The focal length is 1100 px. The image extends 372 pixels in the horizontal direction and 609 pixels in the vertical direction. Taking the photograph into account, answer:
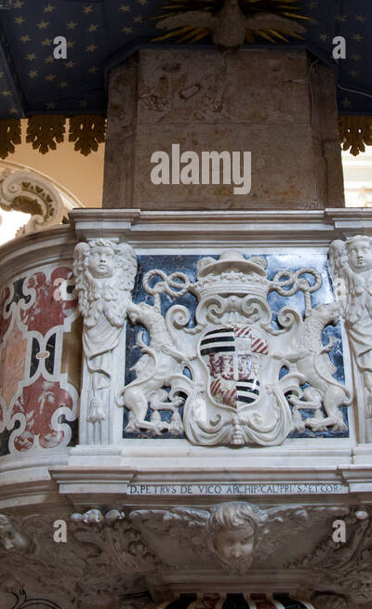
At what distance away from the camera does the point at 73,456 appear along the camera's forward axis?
3965 millimetres

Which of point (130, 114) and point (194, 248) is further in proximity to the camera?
point (130, 114)

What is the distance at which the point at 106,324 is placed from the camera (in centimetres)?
420

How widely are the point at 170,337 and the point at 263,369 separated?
1.23 feet

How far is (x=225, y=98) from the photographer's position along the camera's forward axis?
5.31 m

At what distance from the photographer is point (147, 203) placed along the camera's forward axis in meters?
5.11

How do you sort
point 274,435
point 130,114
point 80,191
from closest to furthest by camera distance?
point 274,435 → point 130,114 → point 80,191

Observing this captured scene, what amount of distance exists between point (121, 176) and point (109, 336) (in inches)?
54.1

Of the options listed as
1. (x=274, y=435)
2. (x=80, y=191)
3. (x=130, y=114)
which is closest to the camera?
(x=274, y=435)

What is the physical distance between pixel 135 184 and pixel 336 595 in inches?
79.8

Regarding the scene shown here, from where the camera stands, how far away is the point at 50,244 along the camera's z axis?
4.44 meters

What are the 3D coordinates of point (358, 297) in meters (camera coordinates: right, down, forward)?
(0.66, -0.03, 4.23)

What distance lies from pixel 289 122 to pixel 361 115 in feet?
4.60

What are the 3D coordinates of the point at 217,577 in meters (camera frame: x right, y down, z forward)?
(0.12, 1.08, 4.45)

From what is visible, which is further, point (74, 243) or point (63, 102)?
point (63, 102)

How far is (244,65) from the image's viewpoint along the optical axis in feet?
17.7

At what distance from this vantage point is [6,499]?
409 centimetres

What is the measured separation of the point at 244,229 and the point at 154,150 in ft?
3.47

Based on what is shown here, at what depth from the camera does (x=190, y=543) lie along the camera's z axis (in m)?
4.15

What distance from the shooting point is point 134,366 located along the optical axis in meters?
4.17

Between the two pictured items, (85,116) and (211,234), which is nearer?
(211,234)

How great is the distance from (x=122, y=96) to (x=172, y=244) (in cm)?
153

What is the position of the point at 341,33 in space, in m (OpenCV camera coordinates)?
(0.82, -1.43, 5.68)
